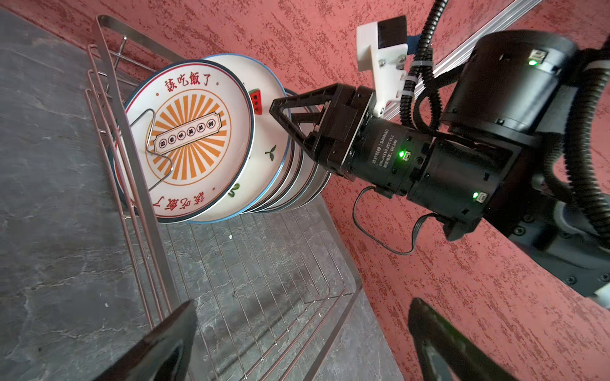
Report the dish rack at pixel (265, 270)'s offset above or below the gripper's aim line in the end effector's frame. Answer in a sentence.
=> The up/down offset of the dish rack at pixel (265, 270) from the tool axis, in the gripper's own frame, is 7.9 inches down.
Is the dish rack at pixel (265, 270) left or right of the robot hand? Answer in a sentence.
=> With respect to the fingers, the dish rack at pixel (265, 270) is located on the left.
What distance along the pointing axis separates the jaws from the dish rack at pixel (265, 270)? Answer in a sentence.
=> The dish rack at pixel (265, 270) lies ahead of the gripper tips, along the gripper axis, by 8.5 inches.
